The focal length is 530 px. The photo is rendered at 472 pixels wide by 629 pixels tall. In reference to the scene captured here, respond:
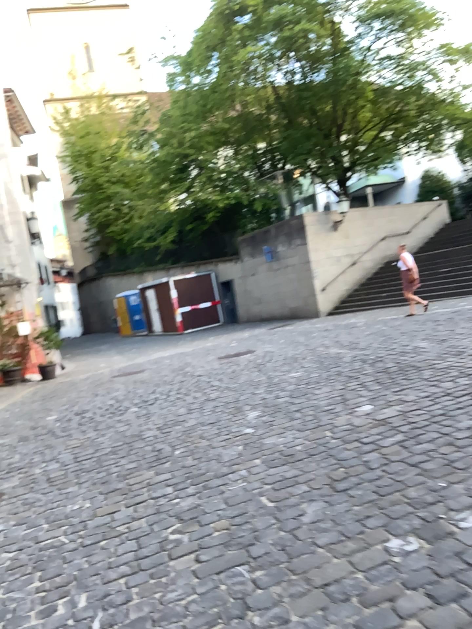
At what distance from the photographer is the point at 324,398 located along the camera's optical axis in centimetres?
498

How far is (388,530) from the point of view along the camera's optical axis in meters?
2.40

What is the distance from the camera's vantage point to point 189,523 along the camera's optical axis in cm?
289

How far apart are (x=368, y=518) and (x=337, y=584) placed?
517 millimetres

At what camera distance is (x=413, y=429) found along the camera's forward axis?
3.63 metres

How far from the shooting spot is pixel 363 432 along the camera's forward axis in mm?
3789

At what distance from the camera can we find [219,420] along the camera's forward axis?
494 centimetres

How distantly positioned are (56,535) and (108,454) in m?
1.43

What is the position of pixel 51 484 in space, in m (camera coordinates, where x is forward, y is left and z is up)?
(4.11, 1.43, -1.38)

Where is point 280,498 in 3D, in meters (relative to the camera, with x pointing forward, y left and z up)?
(2.97, -0.26, -1.08)

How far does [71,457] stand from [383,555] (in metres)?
3.27

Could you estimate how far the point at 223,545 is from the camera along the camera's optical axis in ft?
8.46

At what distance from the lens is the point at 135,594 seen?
233cm

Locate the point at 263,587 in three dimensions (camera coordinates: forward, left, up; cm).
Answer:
(219, -12, -116)

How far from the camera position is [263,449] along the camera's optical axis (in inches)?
153
